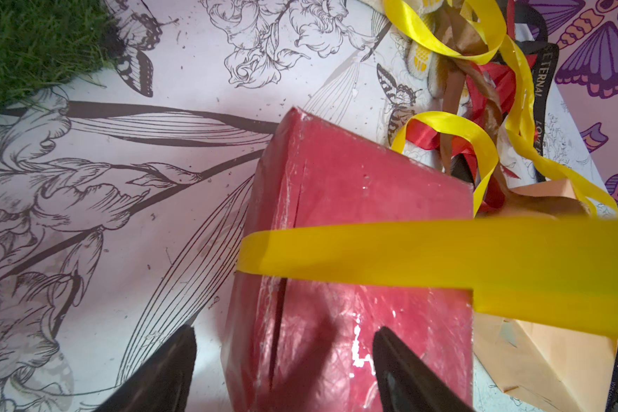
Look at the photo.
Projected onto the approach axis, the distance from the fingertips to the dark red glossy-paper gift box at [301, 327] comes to 7 mm.
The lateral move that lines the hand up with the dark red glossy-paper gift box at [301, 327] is 6 mm to the right.
